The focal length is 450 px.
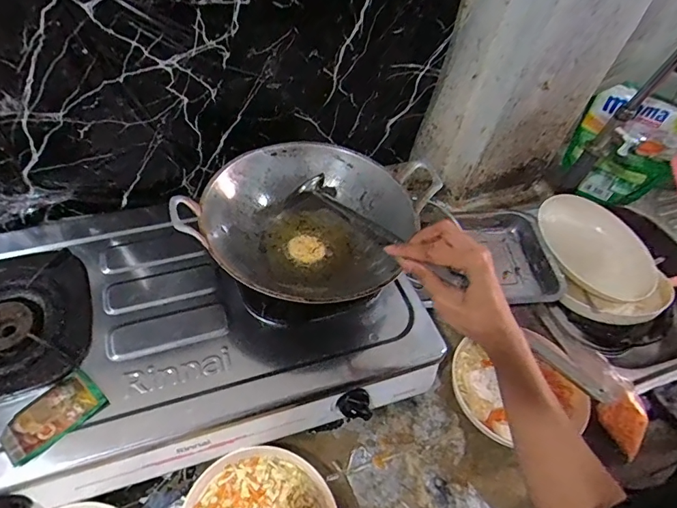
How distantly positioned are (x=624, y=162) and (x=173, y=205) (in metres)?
0.84

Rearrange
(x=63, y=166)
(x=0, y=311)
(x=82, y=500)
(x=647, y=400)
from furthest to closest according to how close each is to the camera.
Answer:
1. (x=647, y=400)
2. (x=63, y=166)
3. (x=0, y=311)
4. (x=82, y=500)

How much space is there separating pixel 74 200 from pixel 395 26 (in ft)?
1.80

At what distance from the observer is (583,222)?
0.88 m

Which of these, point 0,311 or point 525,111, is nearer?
point 0,311

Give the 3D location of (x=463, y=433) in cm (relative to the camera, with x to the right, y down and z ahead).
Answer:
(17.6, 25.7, 66.4)

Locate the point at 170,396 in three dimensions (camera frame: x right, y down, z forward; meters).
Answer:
(-0.203, 0.172, 0.524)

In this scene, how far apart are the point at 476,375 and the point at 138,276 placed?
507mm

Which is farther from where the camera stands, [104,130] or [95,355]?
[104,130]

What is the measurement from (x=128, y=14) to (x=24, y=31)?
11.6cm

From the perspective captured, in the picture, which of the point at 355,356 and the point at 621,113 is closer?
the point at 355,356

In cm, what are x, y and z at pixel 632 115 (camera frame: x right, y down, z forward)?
(50.9, -24.2, 83.7)

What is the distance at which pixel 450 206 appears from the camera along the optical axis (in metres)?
0.94

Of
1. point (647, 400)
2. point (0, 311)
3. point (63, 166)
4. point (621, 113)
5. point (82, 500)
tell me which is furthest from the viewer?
point (621, 113)

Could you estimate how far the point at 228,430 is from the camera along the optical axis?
0.54 meters

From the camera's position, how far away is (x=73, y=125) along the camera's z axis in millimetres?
580

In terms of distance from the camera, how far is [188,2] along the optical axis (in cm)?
52.1

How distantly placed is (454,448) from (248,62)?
2.001ft

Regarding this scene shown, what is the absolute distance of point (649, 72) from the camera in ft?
2.96

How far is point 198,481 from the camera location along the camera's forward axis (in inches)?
22.42

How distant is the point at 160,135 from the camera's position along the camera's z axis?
2.101 ft

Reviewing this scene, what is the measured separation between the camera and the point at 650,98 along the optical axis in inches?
32.54

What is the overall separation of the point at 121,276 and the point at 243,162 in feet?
0.79
